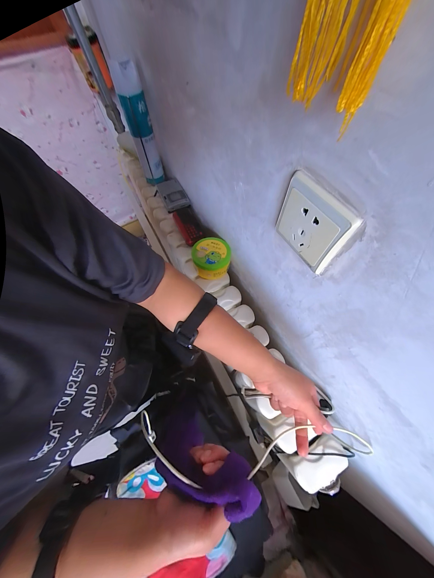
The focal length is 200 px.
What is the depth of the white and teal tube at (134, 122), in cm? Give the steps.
Edges: (120, 60), (156, 184)
Real size ~ 34.4 cm
Apparent size = sqrt((156 - 120)**2 + (184 - 60)**2) = 129 px
Distance from the camera = focal length * real size / apparent size = 200 * 34.4 / 129 = 53.3 cm
